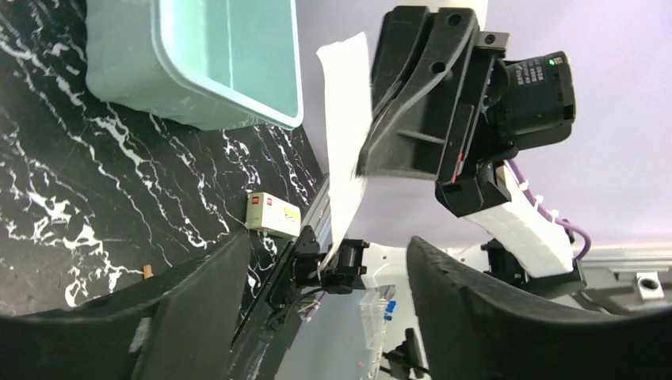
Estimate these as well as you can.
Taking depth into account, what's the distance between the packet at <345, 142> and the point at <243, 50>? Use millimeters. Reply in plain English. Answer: The distance is about 404 mm.
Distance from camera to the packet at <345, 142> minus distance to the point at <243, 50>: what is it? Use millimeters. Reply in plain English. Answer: I'd say -338 mm.
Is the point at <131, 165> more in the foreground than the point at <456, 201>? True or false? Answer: false
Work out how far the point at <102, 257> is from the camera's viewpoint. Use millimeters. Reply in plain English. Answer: 337 mm.
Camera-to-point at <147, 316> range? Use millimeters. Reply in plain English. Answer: I'd say 63 mm.
